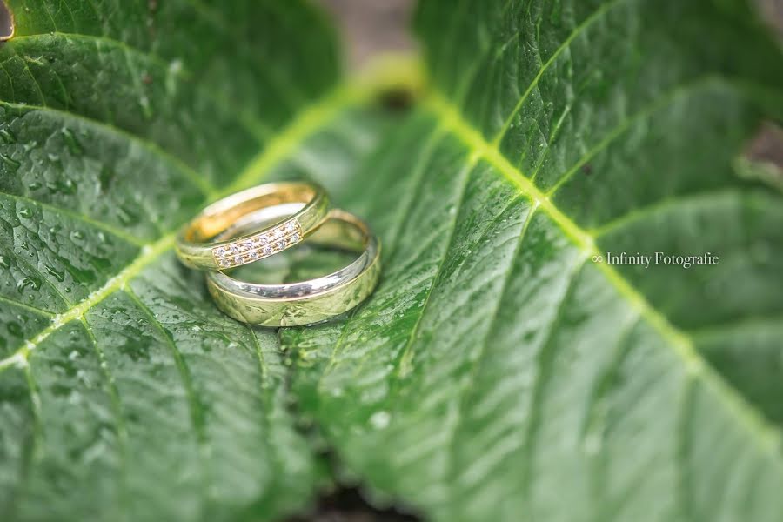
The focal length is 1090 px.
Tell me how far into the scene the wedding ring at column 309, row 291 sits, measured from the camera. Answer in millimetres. 136 millimetres.
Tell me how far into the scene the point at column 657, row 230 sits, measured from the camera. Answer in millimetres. 116 millimetres.
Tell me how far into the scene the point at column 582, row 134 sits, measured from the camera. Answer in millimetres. 125 millimetres.
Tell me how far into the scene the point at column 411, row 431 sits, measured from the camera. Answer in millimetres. 120 millimetres.
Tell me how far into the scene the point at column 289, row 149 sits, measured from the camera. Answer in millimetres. 175 millimetres.
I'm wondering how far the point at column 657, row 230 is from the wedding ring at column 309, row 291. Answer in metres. 0.044 metres.
